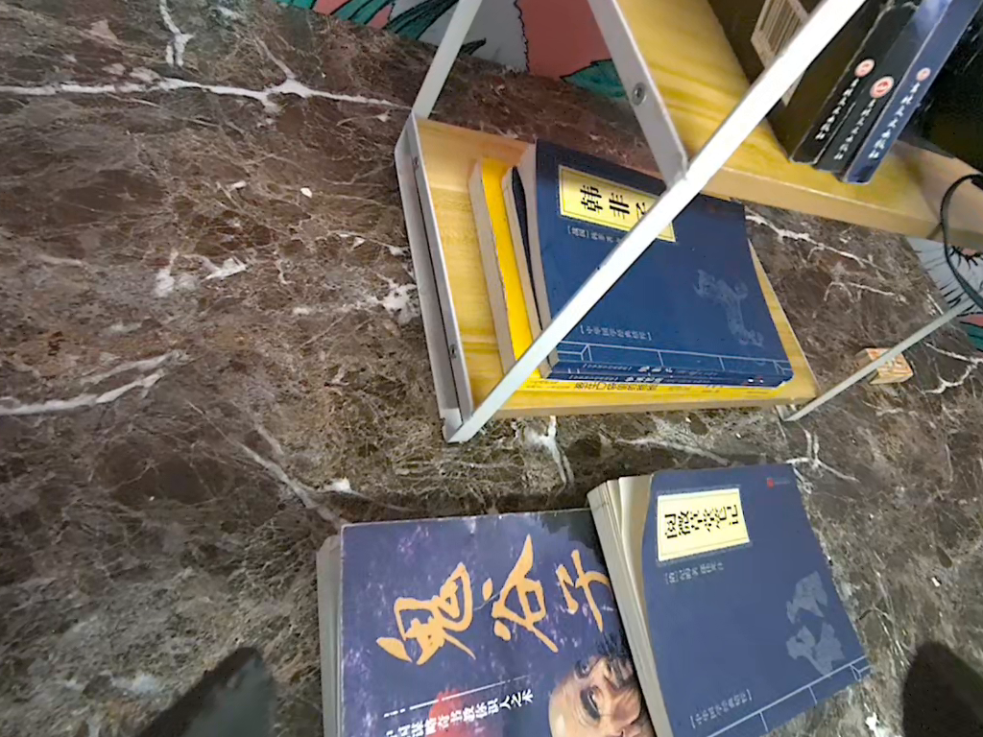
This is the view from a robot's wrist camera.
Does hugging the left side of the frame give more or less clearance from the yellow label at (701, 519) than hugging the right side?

more

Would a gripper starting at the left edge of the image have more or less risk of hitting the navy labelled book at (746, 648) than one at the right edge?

less

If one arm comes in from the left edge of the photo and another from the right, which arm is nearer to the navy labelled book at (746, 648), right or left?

right

